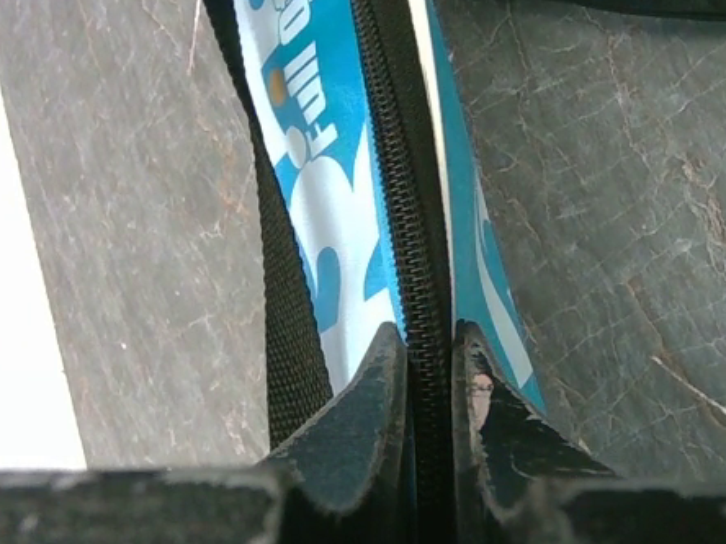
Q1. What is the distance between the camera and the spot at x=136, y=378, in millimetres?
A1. Its depth is about 532 mm.

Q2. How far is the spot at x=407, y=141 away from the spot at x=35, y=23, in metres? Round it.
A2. About 0.53 m.

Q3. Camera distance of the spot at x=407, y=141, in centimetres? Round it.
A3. 13 cm or so.

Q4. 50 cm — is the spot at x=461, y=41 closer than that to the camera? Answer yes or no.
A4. yes

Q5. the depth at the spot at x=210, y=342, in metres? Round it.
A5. Around 0.45 m.

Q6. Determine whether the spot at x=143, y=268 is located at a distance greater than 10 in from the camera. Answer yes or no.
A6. yes

